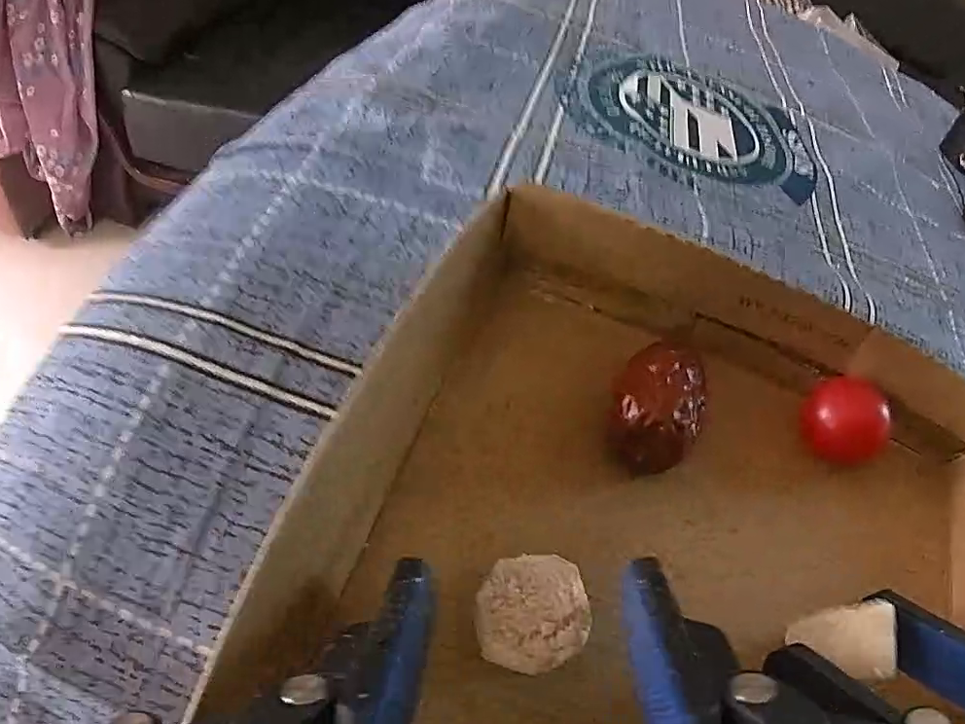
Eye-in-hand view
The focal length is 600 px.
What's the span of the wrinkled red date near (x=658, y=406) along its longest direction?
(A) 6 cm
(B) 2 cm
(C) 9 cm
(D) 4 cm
(D) 4 cm
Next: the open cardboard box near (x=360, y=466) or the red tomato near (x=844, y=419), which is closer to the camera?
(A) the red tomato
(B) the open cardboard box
(B) the open cardboard box
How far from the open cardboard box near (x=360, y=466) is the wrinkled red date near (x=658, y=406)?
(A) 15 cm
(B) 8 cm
(B) 8 cm
